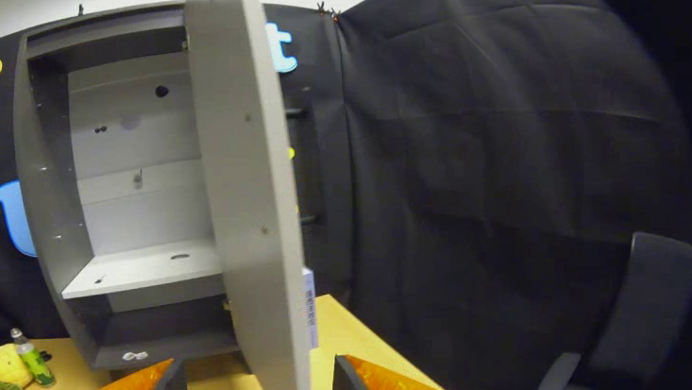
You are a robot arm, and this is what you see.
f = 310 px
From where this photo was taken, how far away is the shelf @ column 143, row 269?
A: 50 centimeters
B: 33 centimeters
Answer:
A: 50 centimeters
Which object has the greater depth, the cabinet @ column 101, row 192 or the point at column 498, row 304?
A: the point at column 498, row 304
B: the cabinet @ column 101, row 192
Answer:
A: the point at column 498, row 304
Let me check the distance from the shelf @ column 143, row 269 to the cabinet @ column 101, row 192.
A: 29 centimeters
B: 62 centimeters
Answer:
A: 29 centimeters
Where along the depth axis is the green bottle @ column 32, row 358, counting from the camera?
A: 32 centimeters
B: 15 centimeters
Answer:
A: 32 centimeters
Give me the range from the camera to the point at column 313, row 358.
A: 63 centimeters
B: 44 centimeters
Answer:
A: 63 centimeters
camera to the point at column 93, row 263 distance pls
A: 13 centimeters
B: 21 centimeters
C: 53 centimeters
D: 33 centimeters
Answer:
C: 53 centimeters
